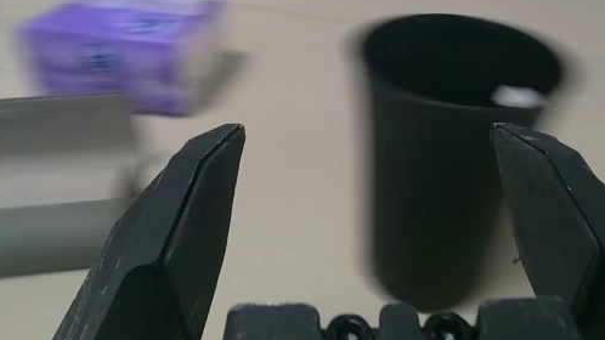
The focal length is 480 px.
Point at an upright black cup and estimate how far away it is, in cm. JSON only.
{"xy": [451, 162], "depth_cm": 17.3}
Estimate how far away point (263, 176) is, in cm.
29.9
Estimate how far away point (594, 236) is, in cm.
7.8
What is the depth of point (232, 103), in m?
0.37
